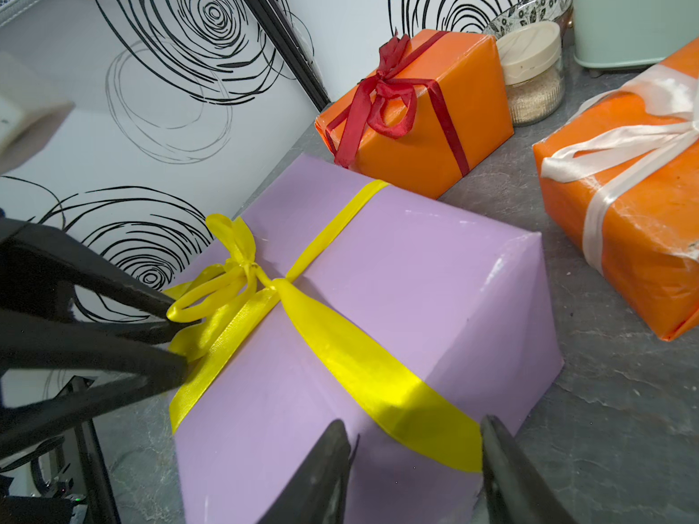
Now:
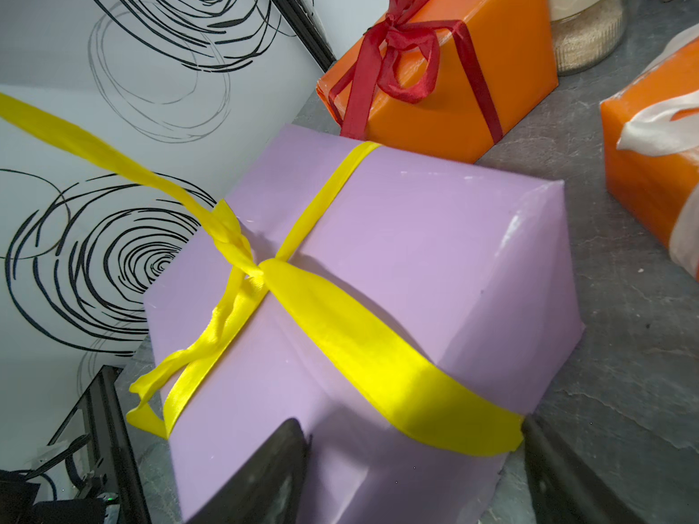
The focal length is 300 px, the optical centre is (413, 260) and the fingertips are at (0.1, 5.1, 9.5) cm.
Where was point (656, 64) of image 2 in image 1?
[569, 120]
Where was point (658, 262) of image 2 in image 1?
[581, 267]
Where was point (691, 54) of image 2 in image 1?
[590, 115]
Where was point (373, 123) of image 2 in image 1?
[362, 152]
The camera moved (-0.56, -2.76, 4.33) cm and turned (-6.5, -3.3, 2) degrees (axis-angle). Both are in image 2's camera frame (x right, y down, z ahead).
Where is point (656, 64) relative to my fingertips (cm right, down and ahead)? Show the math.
In image 1: (569, 120)
Lens distortion: small
Corrected for the turn = (569, 120) rotated by (6.5, 3.3, -2) degrees = (597, 64)
Shift in x = 597 - 656 = -59 px
Pixels from centre = 597 - 413 = 184 px
Depth = (focal length · move right - pixels from centre · move ahead) / shift = (300 · (-0.56) - 184 · 4.33) / (-59) = (-168 - 796.72) / (-59) = -964.72 / (-59) = 16.4 cm
Right of the camera ≈ 13.4 cm
Down from the camera ≈ -10.1 cm
From the fingertips = (right, down, depth) - fingertips = (13.4, -10.1, 16.4) - (0.1, 5.1, 9.5) = (13.3, -15.2, 6.9) cm
Between the fingers? no
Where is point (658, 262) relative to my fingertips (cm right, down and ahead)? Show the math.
In image 1: (581, 267)
Lens distortion: small
Corrected for the turn = (581, 267) rotated by (6.5, 3.3, -2) degrees = (605, 226)
Shift in x = 605 - 658 = -53 px
Pixels from centre = 605 - 413 = 192 px
Depth = (focal length · move right - pixels from centre · move ahead) / shift = (300 · (-0.56) - 192 · 4.33) / (-53) = (-168 - 831.36) / (-53) = -999.36 / (-53) = 18.9 cm
Right of the camera = (x - centre x) · depth / focal length = (658 - 413) · 18.9 / 300 = 15.4 cm
Down from the camera = (y - centre y) · depth / focal length = (262 - 260) · 18.9 / 300 = 0.1 cm
From the fingertips = (right, down, depth) - fingertips = (15.4, 0.1, 18.9) - (0.1, 5.1, 9.5) = (15.3, -5.0, 9.4) cm
Between the fingers? no
